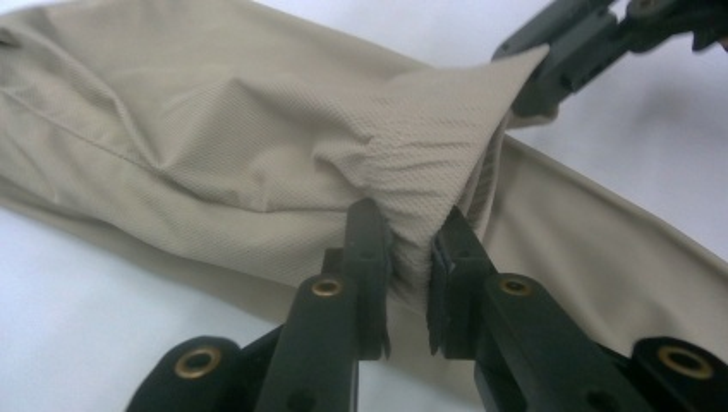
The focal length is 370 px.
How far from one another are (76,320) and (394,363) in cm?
12.4

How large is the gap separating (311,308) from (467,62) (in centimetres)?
22.2

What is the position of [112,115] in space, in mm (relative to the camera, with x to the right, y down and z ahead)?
(-120, -43, 177)

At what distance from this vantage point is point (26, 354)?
0.444 ft

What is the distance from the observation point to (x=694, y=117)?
0.233 metres

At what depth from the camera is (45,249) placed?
15.6 centimetres

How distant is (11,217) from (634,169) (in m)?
0.310

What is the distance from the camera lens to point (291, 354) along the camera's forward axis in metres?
0.055

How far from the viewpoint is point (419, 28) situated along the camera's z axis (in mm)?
256

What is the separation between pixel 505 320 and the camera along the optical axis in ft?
0.203

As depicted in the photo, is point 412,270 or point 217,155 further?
point 217,155

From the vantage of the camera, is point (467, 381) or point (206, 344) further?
point (467, 381)

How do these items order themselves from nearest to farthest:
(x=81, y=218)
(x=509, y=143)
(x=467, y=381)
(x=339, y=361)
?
(x=339, y=361)
(x=467, y=381)
(x=81, y=218)
(x=509, y=143)

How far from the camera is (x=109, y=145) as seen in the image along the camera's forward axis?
0.169m

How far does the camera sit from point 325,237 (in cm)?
12.2

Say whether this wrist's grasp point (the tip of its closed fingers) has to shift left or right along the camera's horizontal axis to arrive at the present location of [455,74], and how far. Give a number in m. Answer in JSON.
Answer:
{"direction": "right", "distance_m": 0.022}

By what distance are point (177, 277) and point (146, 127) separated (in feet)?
0.230

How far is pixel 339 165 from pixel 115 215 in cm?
10.7

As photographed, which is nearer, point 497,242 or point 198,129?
point 198,129

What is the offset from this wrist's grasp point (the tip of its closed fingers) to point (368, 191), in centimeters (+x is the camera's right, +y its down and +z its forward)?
(-0.8, -1.2, -0.2)

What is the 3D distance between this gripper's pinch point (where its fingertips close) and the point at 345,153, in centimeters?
2.9

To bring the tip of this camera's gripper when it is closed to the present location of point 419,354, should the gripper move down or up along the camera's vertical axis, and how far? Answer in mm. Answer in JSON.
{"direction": "down", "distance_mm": 52}

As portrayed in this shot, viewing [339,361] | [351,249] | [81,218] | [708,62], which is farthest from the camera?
[708,62]

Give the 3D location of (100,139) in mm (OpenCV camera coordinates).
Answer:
(-122, -31, 171)

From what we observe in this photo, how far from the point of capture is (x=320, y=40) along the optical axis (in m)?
0.196

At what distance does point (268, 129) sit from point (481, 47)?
0.580 feet

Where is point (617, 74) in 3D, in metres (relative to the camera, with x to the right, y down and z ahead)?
(0.170, -0.089, 0.249)
